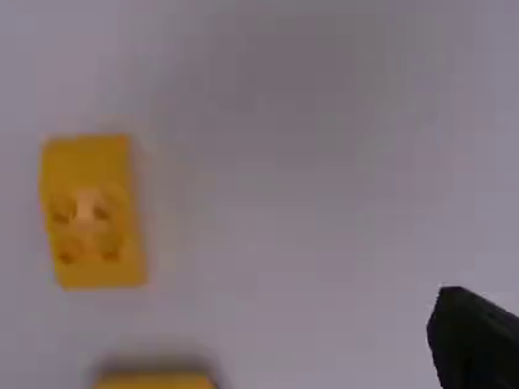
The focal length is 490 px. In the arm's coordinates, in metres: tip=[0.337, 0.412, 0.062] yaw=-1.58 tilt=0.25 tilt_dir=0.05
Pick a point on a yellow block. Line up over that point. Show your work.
Yellow block: at (92, 211)
Going straight down, the gripper lands at: (205, 179)
Offset right in the picture ≈ -0.040 m
Offset up in the picture ≈ -0.006 m
Picture right, in the arm's axes = (cos(yaw), sin(yaw)) = (cos(-1.58), sin(-1.58)) = (-0.009, -1.000)
Picture up, in the arm's axes = (-sin(yaw), cos(yaw)) = (1.000, -0.009)
Move = offset right * picture right + offset up * picture up = -0.040 * (-0.009, -1.000) + (-0.006) * (1.000, -0.009) = (-0.006, 0.040) m
New position = tip + move = (0.337, 0.412) + (-0.006, 0.040) = (0.331, 0.452) m
Length of the move = sqrt((-0.006)^2 + 0.040^2) = 0.040 m
Already lined up (within 0.02 m)? 0.040 >= 0.02, so no
